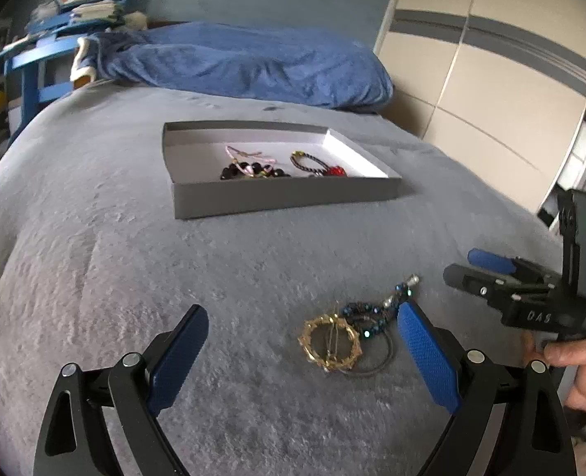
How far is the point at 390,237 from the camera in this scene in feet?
0.87

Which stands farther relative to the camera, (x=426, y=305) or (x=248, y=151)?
(x=248, y=151)

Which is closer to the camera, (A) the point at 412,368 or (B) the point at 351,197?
(A) the point at 412,368

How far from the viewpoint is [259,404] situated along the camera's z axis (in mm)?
111

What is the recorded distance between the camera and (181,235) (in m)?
0.20

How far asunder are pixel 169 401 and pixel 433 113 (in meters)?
1.81

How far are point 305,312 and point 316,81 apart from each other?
1035mm

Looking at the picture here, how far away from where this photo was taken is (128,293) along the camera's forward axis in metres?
0.14

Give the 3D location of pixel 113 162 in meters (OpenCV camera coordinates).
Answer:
(-0.236, -0.098, 0.261)

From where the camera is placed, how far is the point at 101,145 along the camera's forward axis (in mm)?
291

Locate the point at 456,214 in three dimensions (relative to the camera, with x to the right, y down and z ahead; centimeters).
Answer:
(28.5, -4.0, 37.5)

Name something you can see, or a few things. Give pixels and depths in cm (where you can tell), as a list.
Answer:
- thin hoop (376,361)
- blue duvet (254,68): 83.3 cm
- dark blue bead bracelet (371,313)
- gold ring-shaped brooch (332,342)
- grey blanket (98,253): 15.6 cm
- grey shallow box (280,195): 24.2 cm

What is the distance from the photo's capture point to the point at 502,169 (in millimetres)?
966

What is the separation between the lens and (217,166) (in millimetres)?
301

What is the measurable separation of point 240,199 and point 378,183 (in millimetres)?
178

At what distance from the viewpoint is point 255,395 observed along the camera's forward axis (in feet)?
0.38

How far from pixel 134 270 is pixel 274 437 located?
0.465 feet

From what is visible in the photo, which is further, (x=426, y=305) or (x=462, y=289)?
(x=426, y=305)
